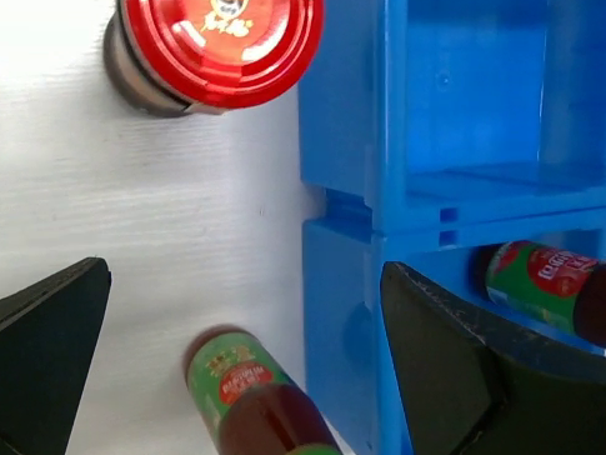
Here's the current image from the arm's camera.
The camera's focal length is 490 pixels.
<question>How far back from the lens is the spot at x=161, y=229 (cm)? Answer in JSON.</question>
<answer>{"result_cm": 28.7}</answer>
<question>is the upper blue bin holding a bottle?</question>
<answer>No, it looks empty</answer>
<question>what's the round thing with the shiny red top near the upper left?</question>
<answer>It looks like a jar or can with a red lid, seen from above.</answer>
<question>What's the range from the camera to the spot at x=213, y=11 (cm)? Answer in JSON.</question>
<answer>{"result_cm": 14.8}</answer>
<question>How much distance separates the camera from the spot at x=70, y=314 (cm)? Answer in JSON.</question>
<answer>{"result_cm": 11.9}</answer>
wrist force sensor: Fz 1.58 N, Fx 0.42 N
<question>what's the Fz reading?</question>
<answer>1.58 N</answer>
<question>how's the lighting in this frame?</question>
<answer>Bright, with some glare</answer>
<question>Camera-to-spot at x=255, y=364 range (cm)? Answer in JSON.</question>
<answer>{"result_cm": 26.3}</answer>
